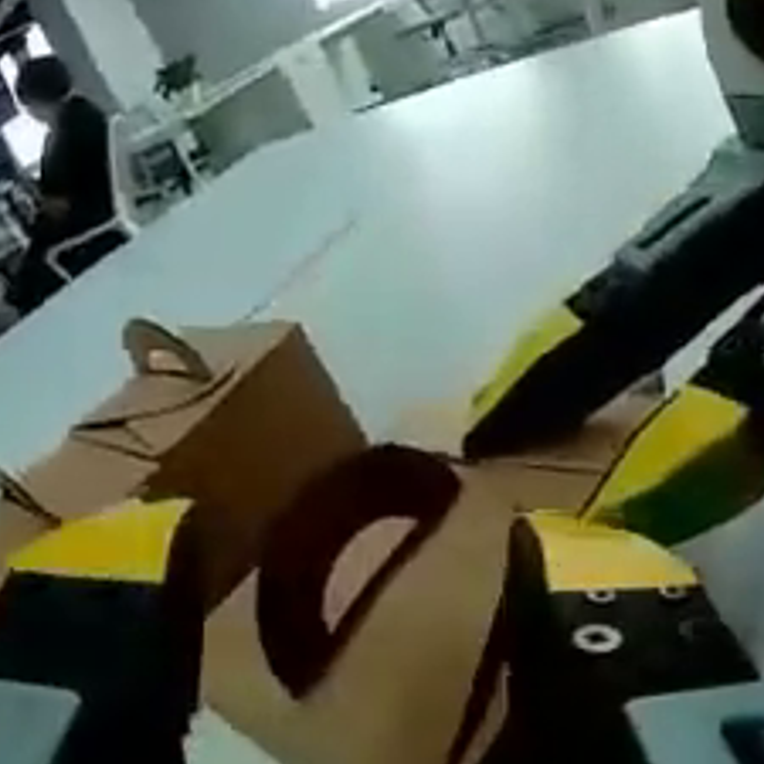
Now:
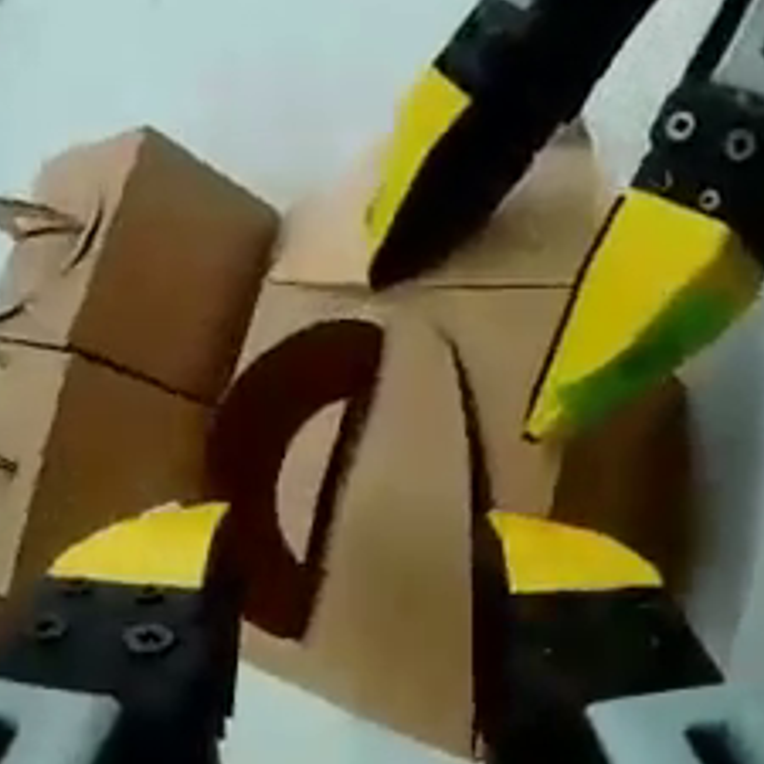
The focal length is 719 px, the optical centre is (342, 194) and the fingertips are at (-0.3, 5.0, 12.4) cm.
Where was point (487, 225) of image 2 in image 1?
[571, 433]
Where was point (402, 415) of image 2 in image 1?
[457, 548]
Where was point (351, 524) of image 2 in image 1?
[382, 614]
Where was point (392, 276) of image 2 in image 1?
[481, 453]
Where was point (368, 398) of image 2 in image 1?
[430, 529]
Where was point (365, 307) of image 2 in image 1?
[450, 463]
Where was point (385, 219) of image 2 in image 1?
[491, 400]
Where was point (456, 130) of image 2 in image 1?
[567, 344]
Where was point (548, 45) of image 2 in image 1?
[650, 307]
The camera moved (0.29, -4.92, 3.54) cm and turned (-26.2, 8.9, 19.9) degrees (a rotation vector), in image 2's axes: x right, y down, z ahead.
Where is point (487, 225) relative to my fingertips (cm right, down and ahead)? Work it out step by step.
Same point in image 1: (571, 433)
Lens distortion: significant, but it mostly cancels in the depth
With the camera's turn undone = (571, 433) rotated by (26.2, -8.9, -19.9) degrees = (457, 31)
Shift in y = 31 - 225 = -194 px
Pixels from centre = 31 - 194 = -163 px
Depth = (focal length * move down - pixels from centre * move ahead) / shift = (719 * (-4.92) - (-163) * 3.54) / (-194) = (-3537.48 - (-577.02)) / (-194) = -2960.46 / (-194) = 15.3 cm
Right of the camera = (x - centre x) * depth / focal length = (487 - 342) * 15.3 / 719 = 3.1 cm
Down from the camera = (y - centre y) * depth / focal length = (225 - 194) * 15.3 / 719 = 0.7 cm
Offset = (right, down, depth) - fingertips = (3.1, 0.7, 15.3) - (-0.3, 5.0, 12.4) = (3.4, -4.3, 2.9) cm
Would closing now pinch that exact spot? no
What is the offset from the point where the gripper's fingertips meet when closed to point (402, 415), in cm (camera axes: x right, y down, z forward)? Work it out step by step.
Same point in image 1: (457, 548)
Lens distortion: significant, but it mostly cancels in the depth
With the camera's turn undone = (457, 548) rotated by (26.2, -8.9, -19.9) degrees = (386, 163)
Shift in y = 163 - 415 = -252 px
Pixels from centre = 163 - 194 = -31 px
Depth = (focal length * move down - pixels from centre * move ahead) / shift = (719 * (-4.92) - (-31) * 3.54) / (-252) = (-3537.48 - (-109.74)) / (-252) = -3427.74 / (-252) = 13.6 cm
Right of the camera = (x - centre x) * depth / focal length = (402 - 342) * 13.6 / 719 = 1.1 cm
Down from the camera = (y - centre y) * depth / focal length = (415 - 194) * 13.6 / 719 = 4.2 cm
Offset = (right, down, depth) - fingertips = (1.1, 4.2, 13.6) - (-0.3, 5.0, 12.4) = (1.4, -0.8, 1.2) cm
Would closing now pinch that exact spot? maybe
